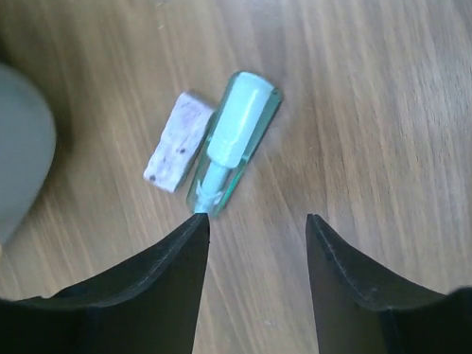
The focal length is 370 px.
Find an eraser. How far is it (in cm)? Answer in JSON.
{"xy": [183, 135], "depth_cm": 19.9}
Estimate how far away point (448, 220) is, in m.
0.191
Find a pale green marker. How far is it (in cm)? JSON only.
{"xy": [250, 102], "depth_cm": 18.3}
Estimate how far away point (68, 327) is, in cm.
4.8
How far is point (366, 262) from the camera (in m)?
0.095
